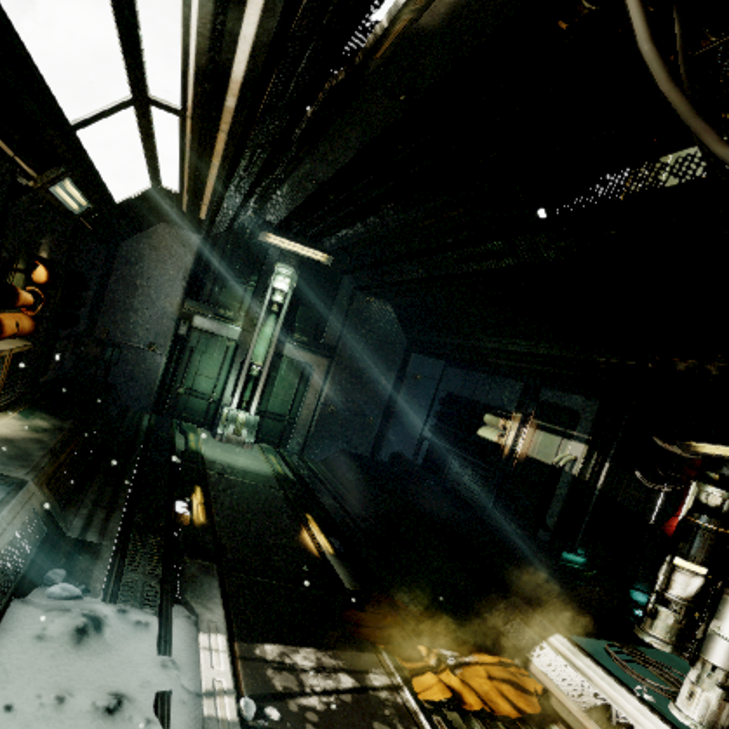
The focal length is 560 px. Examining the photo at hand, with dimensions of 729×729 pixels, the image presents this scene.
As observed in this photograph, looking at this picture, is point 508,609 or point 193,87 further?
point 508,609

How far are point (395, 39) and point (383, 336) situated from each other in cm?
939

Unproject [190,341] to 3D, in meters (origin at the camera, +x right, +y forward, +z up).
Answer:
(-3.89, 11.92, 0.48)

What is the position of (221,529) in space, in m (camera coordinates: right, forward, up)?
(-1.77, 6.53, -2.03)

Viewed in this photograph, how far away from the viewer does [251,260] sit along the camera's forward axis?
12.2 m

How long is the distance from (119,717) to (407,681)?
2.50 meters

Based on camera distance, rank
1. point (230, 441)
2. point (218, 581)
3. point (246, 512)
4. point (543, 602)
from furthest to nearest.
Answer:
point (230, 441), point (246, 512), point (543, 602), point (218, 581)

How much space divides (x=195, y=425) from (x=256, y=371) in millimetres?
1875

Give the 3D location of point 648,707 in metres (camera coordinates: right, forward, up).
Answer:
(2.32, 4.85, -2.88)

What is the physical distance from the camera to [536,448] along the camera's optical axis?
999 cm

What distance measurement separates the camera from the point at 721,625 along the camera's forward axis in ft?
15.9

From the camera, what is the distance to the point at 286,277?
1194 cm

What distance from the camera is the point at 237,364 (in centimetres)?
1228

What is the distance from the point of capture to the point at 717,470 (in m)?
7.04

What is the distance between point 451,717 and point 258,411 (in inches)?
276

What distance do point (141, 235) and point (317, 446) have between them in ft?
20.0

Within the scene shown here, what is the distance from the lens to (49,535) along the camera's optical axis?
14.9ft

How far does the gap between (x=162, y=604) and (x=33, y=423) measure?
3.59 metres

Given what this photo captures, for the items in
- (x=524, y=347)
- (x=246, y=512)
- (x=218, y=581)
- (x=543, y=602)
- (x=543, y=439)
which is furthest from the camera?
(x=543, y=439)

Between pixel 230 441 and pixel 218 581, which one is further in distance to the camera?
pixel 230 441

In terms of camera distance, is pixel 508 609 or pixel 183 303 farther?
pixel 183 303

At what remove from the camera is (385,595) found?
599 cm

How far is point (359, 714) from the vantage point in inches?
155
